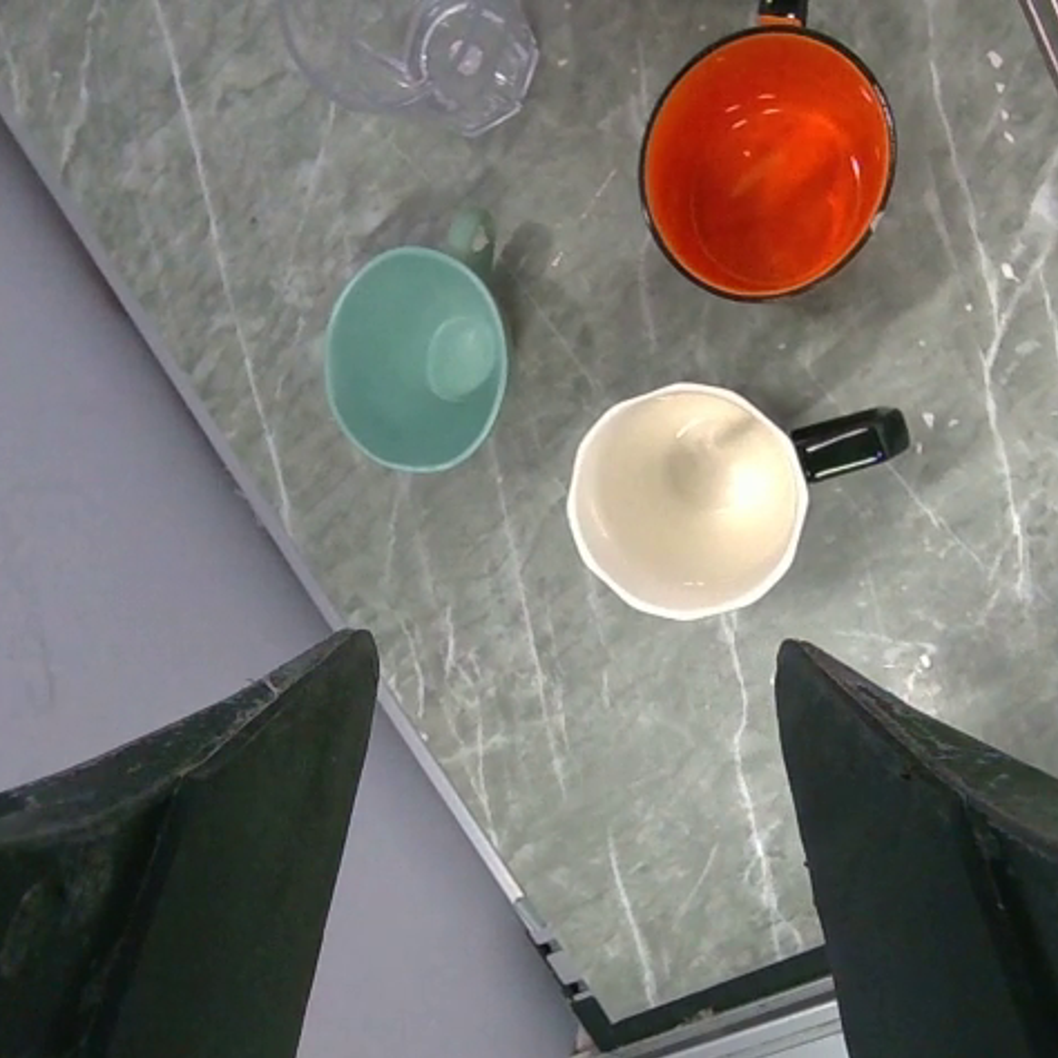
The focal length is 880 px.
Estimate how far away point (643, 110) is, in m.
0.385
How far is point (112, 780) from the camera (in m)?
0.085
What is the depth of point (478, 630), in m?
0.465
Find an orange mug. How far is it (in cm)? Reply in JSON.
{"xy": [768, 146], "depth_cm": 36.7}
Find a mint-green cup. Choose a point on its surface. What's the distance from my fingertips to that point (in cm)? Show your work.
Where the fingertips would meet: pixel (587, 652), depth ≈ 14.9 cm
Mint-green cup: pixel (416, 340), depth ≈ 42.2 cm
Ahead = object depth - fingertip depth = 42.2 - 14.9 = 27.3 cm
Right of the fingertips ≈ -8.0 cm
Down from the fingertips ≈ -11.6 cm
Straight-line distance = sqrt(ahead^2 + right^2 + down^2) = sqrt(27.3^2 + (-8.0)^2 + (-11.6)^2) = 30.7 cm
